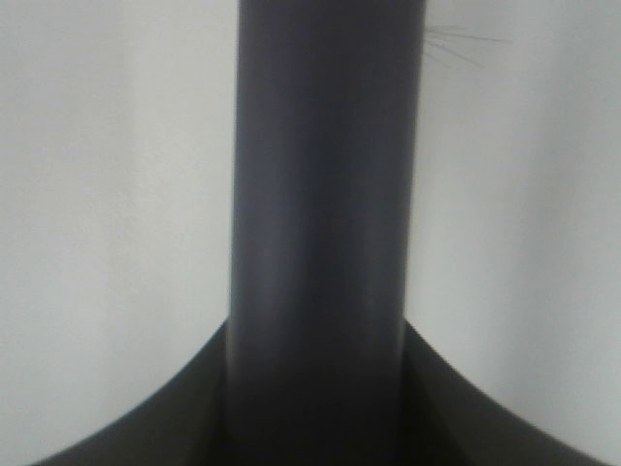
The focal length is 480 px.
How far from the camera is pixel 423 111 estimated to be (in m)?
0.263

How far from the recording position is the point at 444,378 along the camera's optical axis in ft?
0.278

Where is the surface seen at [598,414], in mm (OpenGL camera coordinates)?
(187, -129, -319)

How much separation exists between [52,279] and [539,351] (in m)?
0.288

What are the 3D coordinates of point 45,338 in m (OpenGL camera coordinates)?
(-0.147, -0.067, -0.271)

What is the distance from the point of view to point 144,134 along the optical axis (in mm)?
252

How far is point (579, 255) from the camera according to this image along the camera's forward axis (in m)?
0.291

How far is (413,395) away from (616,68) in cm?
26.3

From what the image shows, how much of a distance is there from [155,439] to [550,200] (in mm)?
271

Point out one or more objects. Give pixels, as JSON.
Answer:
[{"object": "brush handle", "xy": [325, 194]}]

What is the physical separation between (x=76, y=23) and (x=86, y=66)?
20 millimetres

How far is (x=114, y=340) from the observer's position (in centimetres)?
27.5

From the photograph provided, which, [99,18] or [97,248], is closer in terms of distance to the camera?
[99,18]

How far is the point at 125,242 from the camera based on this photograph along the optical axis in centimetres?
26.3

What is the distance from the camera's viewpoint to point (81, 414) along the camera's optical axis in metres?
0.283

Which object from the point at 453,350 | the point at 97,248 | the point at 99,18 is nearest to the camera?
the point at 99,18

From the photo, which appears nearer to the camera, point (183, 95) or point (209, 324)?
point (183, 95)

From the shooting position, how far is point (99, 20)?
23.9 cm
